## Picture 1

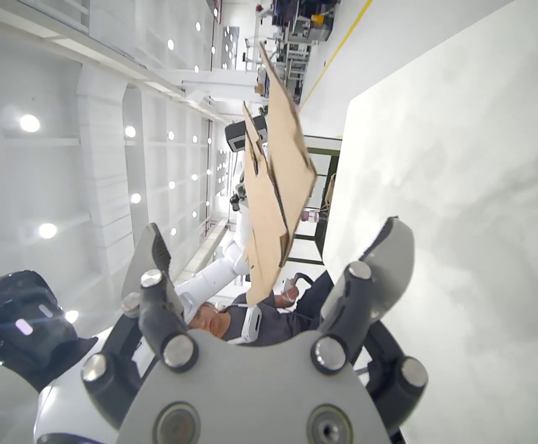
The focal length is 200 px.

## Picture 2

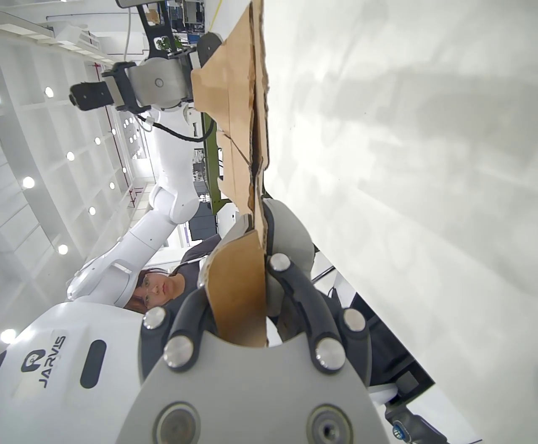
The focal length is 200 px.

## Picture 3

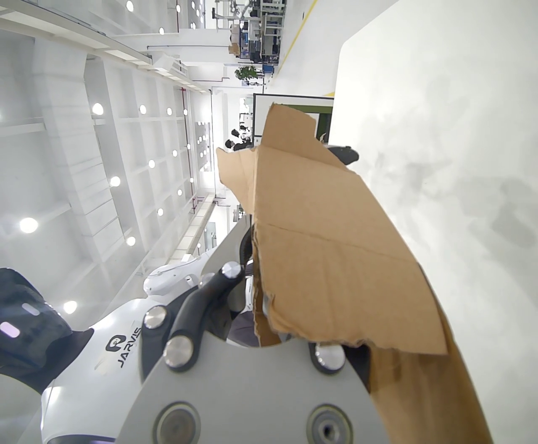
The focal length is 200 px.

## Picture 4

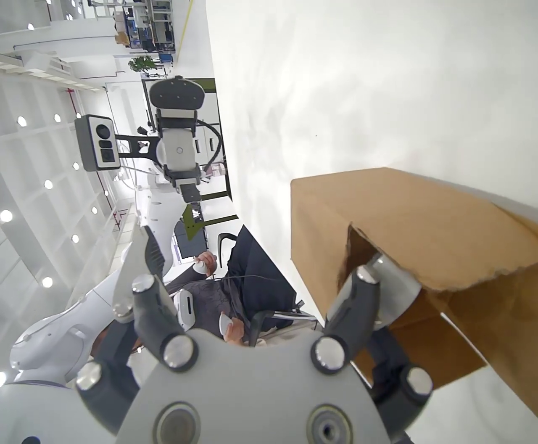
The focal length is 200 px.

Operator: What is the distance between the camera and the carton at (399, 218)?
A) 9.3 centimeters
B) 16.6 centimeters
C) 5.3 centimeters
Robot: A
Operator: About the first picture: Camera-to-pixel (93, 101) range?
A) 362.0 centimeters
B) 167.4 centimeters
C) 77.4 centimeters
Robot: A
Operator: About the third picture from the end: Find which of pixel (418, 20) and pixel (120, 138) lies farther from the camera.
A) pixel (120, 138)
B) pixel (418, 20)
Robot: A
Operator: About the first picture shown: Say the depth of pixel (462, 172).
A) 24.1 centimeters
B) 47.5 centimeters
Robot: A
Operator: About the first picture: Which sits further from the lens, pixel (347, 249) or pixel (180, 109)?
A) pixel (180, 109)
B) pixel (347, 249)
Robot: A
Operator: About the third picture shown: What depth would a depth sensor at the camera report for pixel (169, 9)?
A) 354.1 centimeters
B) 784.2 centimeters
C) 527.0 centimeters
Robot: C
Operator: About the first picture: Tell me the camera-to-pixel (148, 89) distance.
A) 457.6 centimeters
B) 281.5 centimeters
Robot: A
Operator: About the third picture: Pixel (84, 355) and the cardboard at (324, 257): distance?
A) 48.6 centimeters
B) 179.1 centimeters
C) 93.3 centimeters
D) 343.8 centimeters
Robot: A
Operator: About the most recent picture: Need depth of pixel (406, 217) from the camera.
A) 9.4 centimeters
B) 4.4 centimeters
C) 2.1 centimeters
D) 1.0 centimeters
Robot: A
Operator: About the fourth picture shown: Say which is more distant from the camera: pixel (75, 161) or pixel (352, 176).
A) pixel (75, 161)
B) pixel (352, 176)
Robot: A
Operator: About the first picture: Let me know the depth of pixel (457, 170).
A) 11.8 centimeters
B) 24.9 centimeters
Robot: B
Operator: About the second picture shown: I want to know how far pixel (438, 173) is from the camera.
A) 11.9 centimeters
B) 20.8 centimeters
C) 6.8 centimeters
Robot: B
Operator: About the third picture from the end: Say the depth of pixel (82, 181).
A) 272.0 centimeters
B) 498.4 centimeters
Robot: B
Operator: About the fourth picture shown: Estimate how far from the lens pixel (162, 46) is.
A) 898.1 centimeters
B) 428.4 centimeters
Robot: B
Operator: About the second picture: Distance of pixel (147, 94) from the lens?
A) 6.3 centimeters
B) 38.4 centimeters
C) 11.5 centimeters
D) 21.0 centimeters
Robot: D
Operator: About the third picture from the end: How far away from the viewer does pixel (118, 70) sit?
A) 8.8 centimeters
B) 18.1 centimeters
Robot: B
